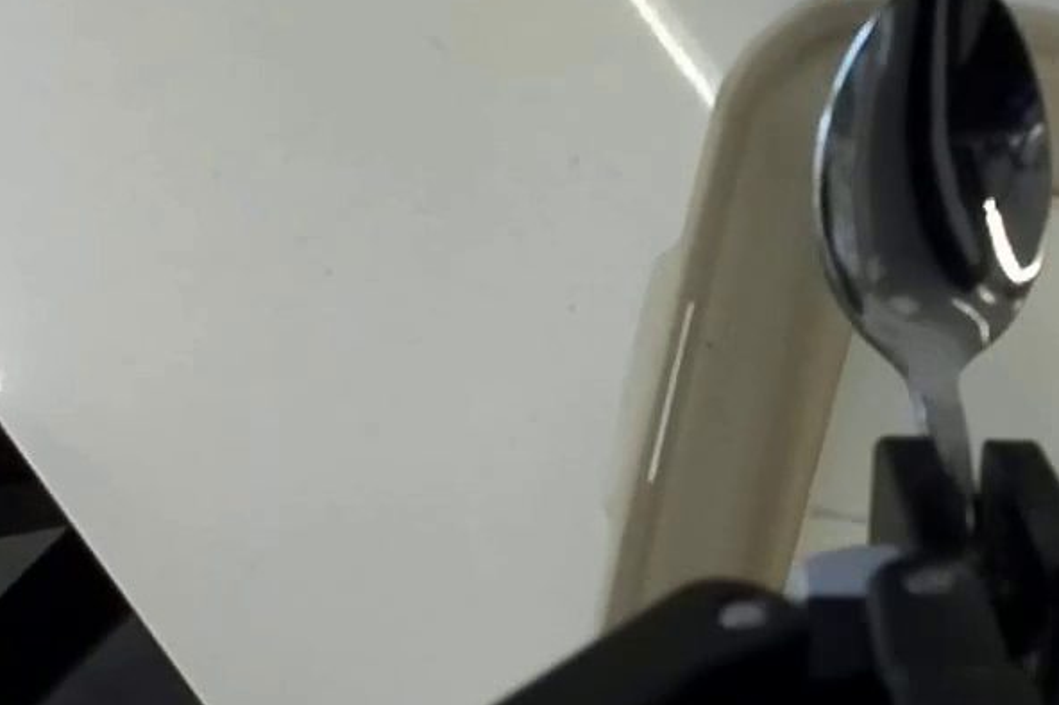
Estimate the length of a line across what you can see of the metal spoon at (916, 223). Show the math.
Physical size ≈ 3.2 cm
Edge pixels: (816, 214), (1046, 235)
Size in pixels = √((1046 - 816)² + (235 - 214)²) = 231 px
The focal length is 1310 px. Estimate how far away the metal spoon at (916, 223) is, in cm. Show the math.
Distance from the camera = focal length × physical size / size in pixels = 1310 × 3.2 / 231 = 18.1 cm
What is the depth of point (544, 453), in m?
0.29
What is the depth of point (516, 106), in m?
0.29
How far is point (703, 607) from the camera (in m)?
0.12
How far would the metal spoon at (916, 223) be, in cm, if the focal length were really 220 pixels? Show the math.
Distance from the camera = focal length × physical size / size in pixels = 220 × 3.2 / 231 = 3.0 cm
